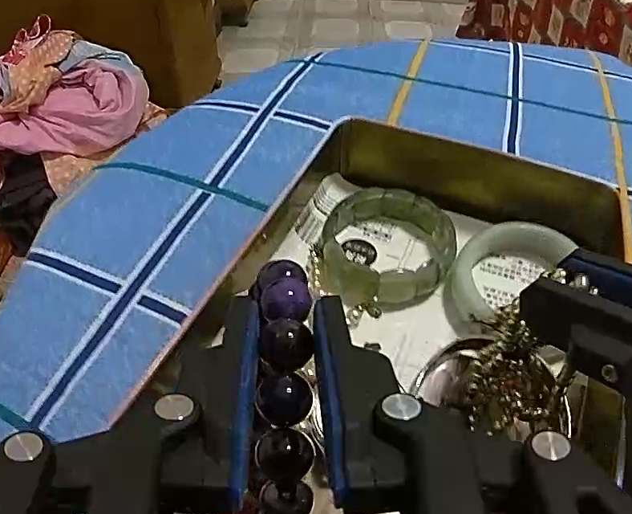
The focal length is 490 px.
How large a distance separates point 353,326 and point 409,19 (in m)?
2.005

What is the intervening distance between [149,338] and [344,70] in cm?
24.6

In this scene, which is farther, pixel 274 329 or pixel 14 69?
pixel 14 69

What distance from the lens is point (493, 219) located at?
0.247 meters

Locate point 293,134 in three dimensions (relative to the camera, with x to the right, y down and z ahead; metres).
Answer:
(-0.013, -0.074, 0.294)

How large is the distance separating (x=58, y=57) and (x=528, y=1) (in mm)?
1113

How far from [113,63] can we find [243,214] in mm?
971

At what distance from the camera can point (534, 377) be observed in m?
0.148

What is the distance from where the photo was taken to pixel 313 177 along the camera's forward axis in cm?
23.0

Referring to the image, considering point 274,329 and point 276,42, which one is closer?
point 274,329

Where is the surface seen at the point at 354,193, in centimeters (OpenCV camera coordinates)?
(1.9, -3.1, 24.2)

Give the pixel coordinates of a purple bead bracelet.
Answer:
(286,382)

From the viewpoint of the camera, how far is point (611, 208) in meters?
0.205

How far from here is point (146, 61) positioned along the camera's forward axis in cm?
110.7

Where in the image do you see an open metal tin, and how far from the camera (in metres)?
(469,161), 0.232 metres

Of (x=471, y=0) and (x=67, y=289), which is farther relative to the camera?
(x=471, y=0)

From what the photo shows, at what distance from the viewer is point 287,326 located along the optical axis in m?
0.120

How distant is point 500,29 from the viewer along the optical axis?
121.8 centimetres

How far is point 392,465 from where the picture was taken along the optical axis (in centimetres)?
7.5
